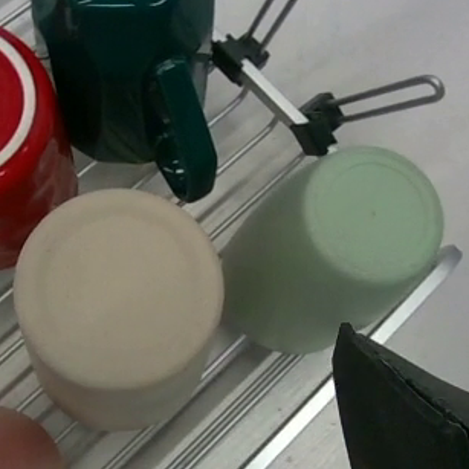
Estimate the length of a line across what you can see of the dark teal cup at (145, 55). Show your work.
Actual size ≈ 6.7 cm
Endpoints: (50, 57), (210, 54)
Size in the image = √((210 - 50)² + (57 - 54)²) = 160 px
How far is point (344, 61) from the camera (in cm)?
39.9
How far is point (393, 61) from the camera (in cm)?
40.4
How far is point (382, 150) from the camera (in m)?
0.216
